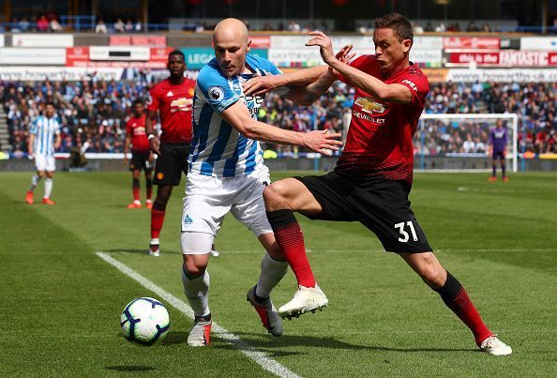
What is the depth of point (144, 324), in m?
6.746
